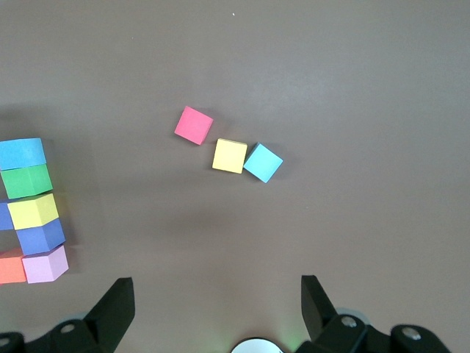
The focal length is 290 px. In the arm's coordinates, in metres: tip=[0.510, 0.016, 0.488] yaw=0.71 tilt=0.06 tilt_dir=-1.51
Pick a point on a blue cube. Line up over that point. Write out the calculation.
Blue cube: pixel (261, 163)
Going straight down, the gripper lands at: (236, 172)
Error right in the picture: about 0.051 m
Error up in the picture: about 0.018 m
Picture right, in the arm's axes = (cos(yaw), sin(yaw)) = (cos(0.71), sin(0.71)) = (0.758, 0.652)
Picture up, in the arm's axes = (-sin(yaw), cos(yaw)) = (-0.652, 0.758)
Move = error right * picture right + error up * picture up = 0.051 * (0.758, 0.652) + 0.018 * (-0.652, 0.758) = (0.027, 0.047) m
Goal = tip + move = (0.510, 0.016) + (0.027, 0.047) = (0.537, 0.063) m
Length of the move = sqrt(0.027^2 + 0.047^2) = 0.054 m
Lined up to begin with (within 0.02 m)? 0.054 >= 0.02, so no
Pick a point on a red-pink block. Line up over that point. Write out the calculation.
Red-pink block: pixel (193, 126)
Going straight down, the gripper lands at: (236, 172)
Error right in the picture: about -0.087 m
Error up in the picture: about 0.094 m
Picture right, in the arm's axes = (cos(yaw), sin(yaw)) = (cos(0.71), sin(0.71)) = (0.758, 0.652)
Picture up, in the arm's axes = (-sin(yaw), cos(yaw)) = (-0.652, 0.758)
Move = error right * picture right + error up * picture up = -0.087 * (0.758, 0.652) + 0.094 * (-0.652, 0.758) = (-0.127, 0.015) m
Goal = tip + move = (0.510, 0.016) + (-0.127, 0.015) = (0.383, 0.031) m
Length of the move = sqrt((-0.127)^2 + 0.015^2) = 0.128 m
Lined up to begin with (within 0.02 m)? 0.128 >= 0.02, so no
